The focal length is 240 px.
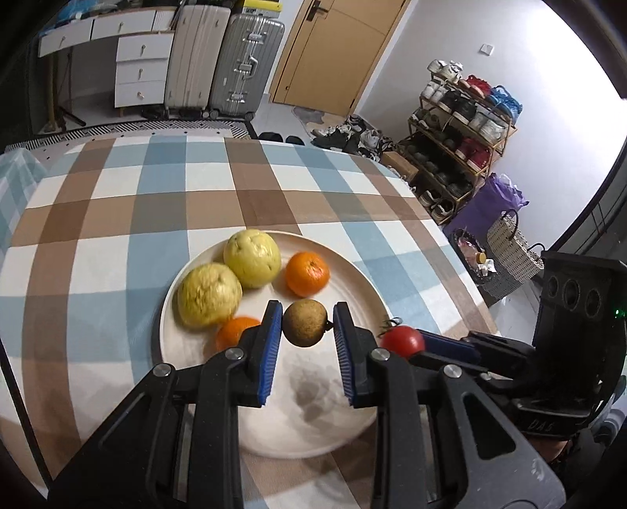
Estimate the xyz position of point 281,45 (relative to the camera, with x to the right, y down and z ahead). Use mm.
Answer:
(-235, -1792, 1598)

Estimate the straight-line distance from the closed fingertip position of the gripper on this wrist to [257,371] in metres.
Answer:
0.064

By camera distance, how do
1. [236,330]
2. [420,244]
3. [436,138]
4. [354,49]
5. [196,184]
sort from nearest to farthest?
[236,330], [196,184], [420,244], [436,138], [354,49]

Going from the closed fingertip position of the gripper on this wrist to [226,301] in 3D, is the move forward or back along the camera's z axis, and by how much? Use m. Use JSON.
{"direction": "forward", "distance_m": 0.042}

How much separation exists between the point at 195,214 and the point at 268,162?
0.179 m

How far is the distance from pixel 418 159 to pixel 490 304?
115.5 centimetres

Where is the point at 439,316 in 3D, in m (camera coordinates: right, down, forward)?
(0.196, 0.106, 0.310)

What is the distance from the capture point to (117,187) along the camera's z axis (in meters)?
0.249

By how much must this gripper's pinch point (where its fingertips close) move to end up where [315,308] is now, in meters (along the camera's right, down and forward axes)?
(0.005, -0.001, -0.003)

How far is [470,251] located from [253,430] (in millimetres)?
993

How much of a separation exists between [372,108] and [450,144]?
127.3 centimetres

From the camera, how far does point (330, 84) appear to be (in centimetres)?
207.2

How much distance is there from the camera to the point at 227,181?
0.330 meters

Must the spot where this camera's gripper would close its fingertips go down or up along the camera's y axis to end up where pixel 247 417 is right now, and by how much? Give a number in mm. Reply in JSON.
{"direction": "down", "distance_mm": 98}

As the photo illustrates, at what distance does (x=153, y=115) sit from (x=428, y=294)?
6.167 ft

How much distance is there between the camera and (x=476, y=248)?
0.818 metres

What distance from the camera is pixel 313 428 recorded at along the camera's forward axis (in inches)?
6.12

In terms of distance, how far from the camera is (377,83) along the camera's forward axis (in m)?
2.170

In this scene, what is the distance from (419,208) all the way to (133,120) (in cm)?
183.4

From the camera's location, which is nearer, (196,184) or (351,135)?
(196,184)

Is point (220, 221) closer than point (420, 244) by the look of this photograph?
Yes

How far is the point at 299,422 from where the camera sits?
0.521ft

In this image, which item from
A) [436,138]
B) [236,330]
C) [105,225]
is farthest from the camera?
[436,138]

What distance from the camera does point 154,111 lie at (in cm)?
126.9

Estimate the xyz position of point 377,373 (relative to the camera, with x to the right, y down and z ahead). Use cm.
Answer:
(2.2, 4.1, 6.7)

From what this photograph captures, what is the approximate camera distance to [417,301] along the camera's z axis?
314 mm

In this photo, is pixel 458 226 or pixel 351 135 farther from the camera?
pixel 351 135
